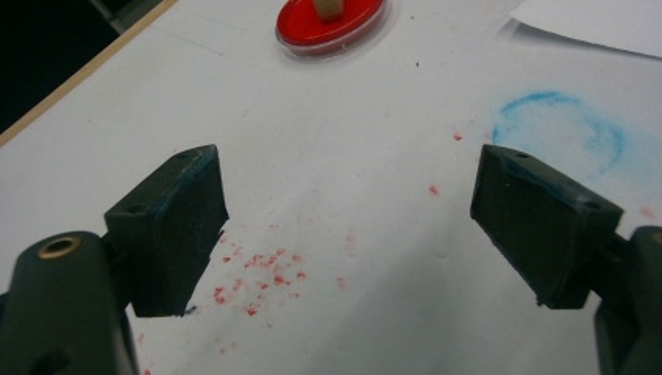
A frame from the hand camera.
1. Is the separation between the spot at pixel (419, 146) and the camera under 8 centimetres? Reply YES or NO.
NO
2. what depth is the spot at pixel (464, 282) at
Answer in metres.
The distance from the camera to the spot at pixel (464, 282) is 0.122 metres.
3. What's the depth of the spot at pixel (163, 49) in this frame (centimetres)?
The spot at pixel (163, 49) appears at a camera distance of 31.6 centimetres.
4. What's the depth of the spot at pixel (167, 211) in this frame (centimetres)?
The spot at pixel (167, 211) is at a depth of 7.3 centimetres.
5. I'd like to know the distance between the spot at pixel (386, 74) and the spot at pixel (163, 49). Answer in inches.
From the spot at pixel (386, 74) to the spot at pixel (163, 49) it is 9.3 inches.
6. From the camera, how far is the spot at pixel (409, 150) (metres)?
The spot at pixel (409, 150) is at a depth of 0.160 metres.
